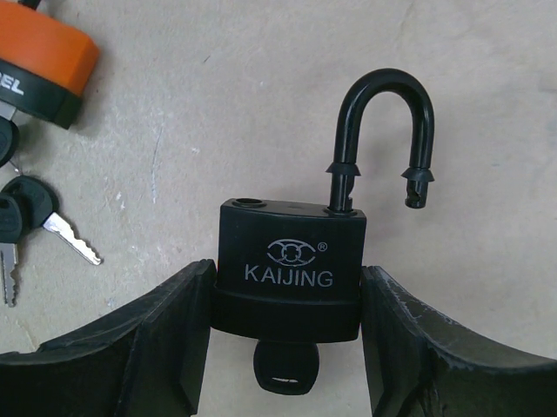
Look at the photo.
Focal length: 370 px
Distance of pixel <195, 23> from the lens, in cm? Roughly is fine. approximately 19 cm
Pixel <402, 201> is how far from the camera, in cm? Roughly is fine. approximately 18 cm
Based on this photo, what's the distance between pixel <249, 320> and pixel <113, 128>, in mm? approximately 118 mm
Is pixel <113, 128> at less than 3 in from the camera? no
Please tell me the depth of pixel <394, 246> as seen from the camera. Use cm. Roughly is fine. approximately 18 cm
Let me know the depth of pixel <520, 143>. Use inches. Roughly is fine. approximately 7 in
